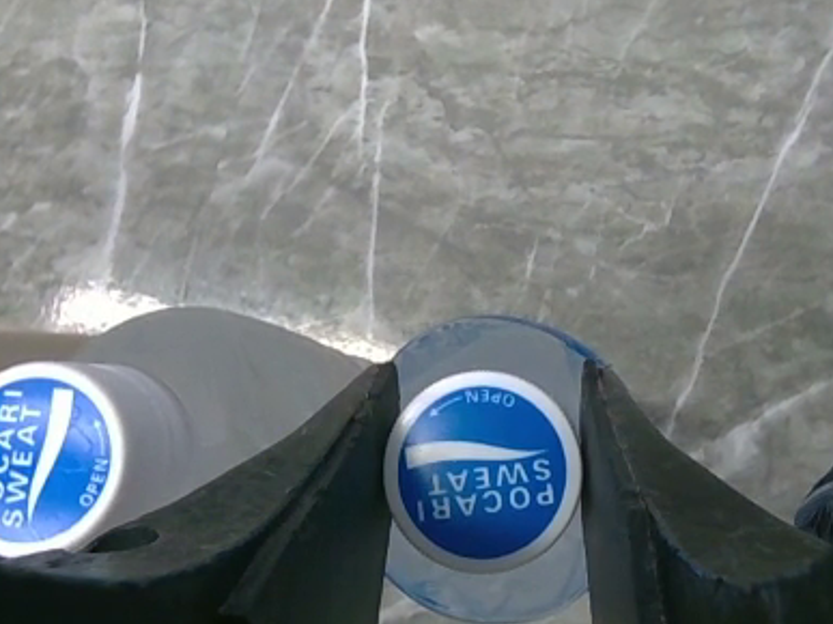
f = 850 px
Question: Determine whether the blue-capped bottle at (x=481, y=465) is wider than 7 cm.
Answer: no

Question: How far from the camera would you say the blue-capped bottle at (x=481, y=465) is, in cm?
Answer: 12.3 cm

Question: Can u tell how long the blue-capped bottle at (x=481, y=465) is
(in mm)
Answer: 51 mm

